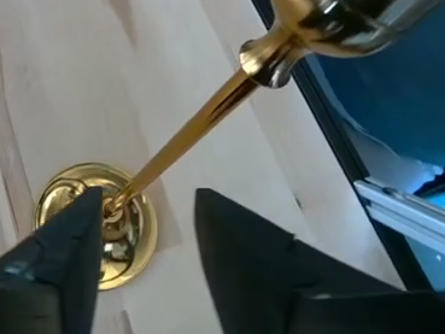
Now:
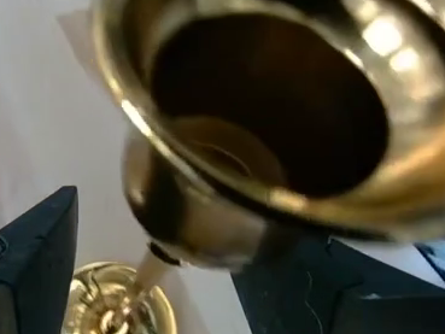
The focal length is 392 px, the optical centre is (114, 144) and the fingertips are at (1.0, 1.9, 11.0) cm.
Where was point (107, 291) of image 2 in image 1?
[93, 184]
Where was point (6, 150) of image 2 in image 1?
[14, 45]
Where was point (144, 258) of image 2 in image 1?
[141, 171]
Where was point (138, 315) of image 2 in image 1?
[129, 213]
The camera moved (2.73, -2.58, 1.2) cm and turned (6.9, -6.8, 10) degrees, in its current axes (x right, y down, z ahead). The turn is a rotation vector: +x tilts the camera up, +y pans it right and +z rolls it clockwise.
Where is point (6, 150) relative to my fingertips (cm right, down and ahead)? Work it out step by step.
Match in image 1: (14, 45)
Lens distortion: small
Corrected for the turn = (14, 45) rotated by (-6.9, 6.8, -10) degrees = (53, 109)
Shift in x = 53 - 6 = 47 px
Pixels from centre = 53 - 114 = -61 px
Depth = (focal length * move right - pixels from centre * move ahead) / shift = (392 * 2.73 - (-61) * 1.2) / 47 = (1070.16 - (-73.2)) / 47 = 1143.36 / 47 = 24.3 cm
Right of the camera = (x - centre x) * depth / focal length = (6 - 114) * 24.3 / 392 = -6.7 cm
Down from the camera = (y - centre y) * depth / focal length = (150 - 144) * 24.3 / 392 = 0.4 cm
Offset = (right, down, depth) - fingertips = (-6.7, 0.4, 24.3) - (1.0, 1.9, 11.0) = (-7.7, -1.5, 13.3) cm
Would closing now pinch that exact spot? no
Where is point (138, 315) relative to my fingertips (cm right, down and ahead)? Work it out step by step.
Match in image 1: (129, 213)
Lens distortion: small
Corrected for the turn = (129, 213) rotated by (-6.9, 6.8, -10) degrees = (194, 256)
Shift in y = 256 - 315 = -59 px
Pixels from centre = 256 - 144 = 112 px
Depth = (focal length * move down - pixels from centre * move ahead) / shift = (392 * (-2.58) - 112 * 1.2) / (-59) = (-1011.36 - 134.4) / (-59) = -1145.76 / (-59) = 19.4 cm
Right of the camera = (x - centre x) * depth / focal length = (138 - 114) * 19.4 / 392 = 1.2 cm
Down from the camera = (y - centre y) * depth / focal length = (315 - 144) * 19.4 / 392 = 8.5 cm
Offset = (right, down, depth) - fingertips = (1.2, 8.5, 19.4) - (1.0, 1.9, 11.0) = (0.2, 6.6, 8.4) cm
Would closing now pinch that exact spot? no
